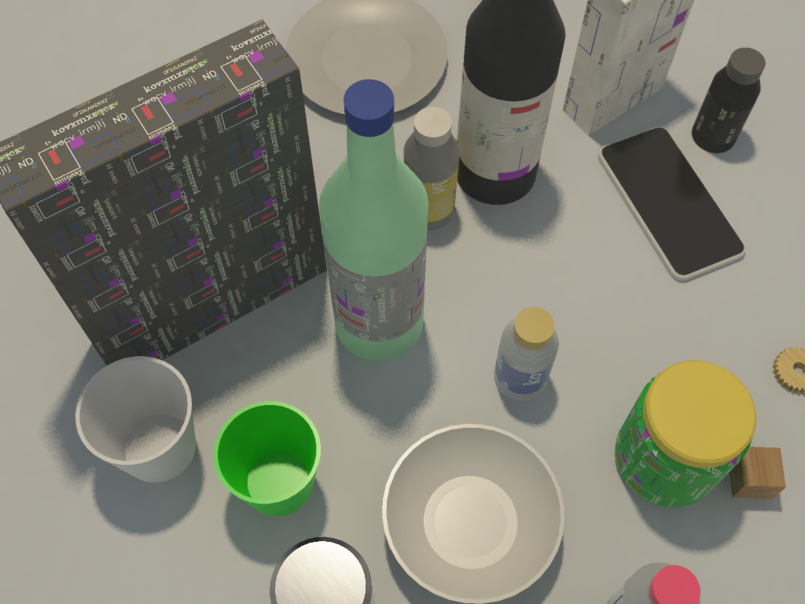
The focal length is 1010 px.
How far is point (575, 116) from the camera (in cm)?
95.2
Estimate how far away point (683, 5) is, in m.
0.867
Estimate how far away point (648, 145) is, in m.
0.938
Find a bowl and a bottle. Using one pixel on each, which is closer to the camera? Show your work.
Bowl: at (473, 513), depth ≈ 78.5 cm
Bottle: at (729, 101), depth ≈ 88.0 cm
Compare the depths: 78.5 < 88.0
Closer to the camera: bowl
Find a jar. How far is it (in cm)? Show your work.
Position in the image: (685, 433)
Edge pixels: (640, 392), (727, 473)
Size in pixels = √((727 - 640)² + (473 - 392)²) = 119 px
Actual size ≈ 8.2 cm
Distance from the camera = focal length · actual size / size in pixels = 1010 · 8.2 / 119 = 69.6 cm
